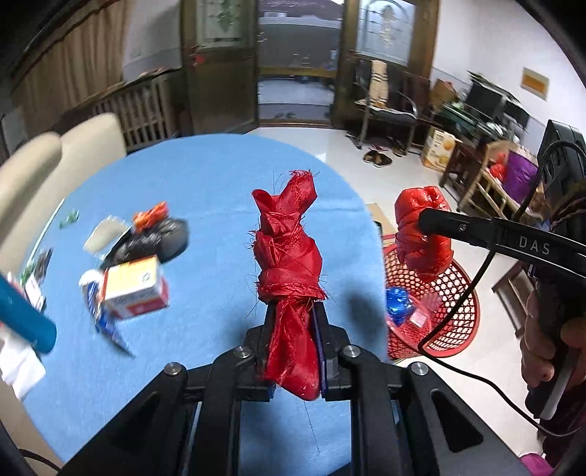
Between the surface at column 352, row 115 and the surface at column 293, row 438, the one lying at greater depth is the surface at column 352, row 115.
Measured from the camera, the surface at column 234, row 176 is 44 cm away.
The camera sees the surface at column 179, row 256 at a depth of 30 cm.
